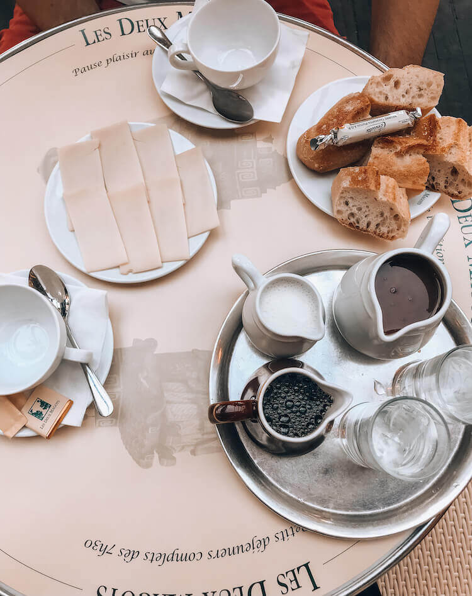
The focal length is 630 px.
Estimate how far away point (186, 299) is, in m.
0.576
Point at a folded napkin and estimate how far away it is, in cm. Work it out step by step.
Pixel: (258, 94)
Edges: (162, 91), (299, 68)
Size in pixels = sqrt((299 - 162)**2 + (91 - 68)**2) = 139 px
Physical size ~ 13.5 cm
Depth = focal length * physical size / size in pixels = 630 * 13.5 / 139 = 61.2 cm
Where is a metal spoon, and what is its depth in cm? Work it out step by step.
Pixel: (63, 305)
Edges: (39, 265), (108, 415)
Size in pixels = sqrt((108 - 39)**2 + (415 - 265)**2) = 165 px
Physical size ~ 14.3 cm
Depth = focal length * physical size / size in pixels = 630 * 14.3 / 165 = 54.6 cm
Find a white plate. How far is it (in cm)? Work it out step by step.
Pixel: (70, 239)
Edges: (49, 231), (216, 204)
Size in pixels = sqrt((216 - 49)**2 + (231 - 204)**2) = 169 px
Physical size ~ 15.3 cm
Depth = focal length * physical size / size in pixels = 630 * 15.3 / 169 = 57.0 cm
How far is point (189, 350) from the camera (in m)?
0.567
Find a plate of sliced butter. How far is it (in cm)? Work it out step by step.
Pixel: (131, 202)
Edges: (46, 219), (215, 185)
Size in pixels = sqrt((215 - 46)**2 + (219 - 185)**2) = 172 px
Physical size ~ 15.8 cm
Depth = focal length * physical size / size in pixels = 630 * 15.8 / 172 = 57.9 cm
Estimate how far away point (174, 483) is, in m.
0.537
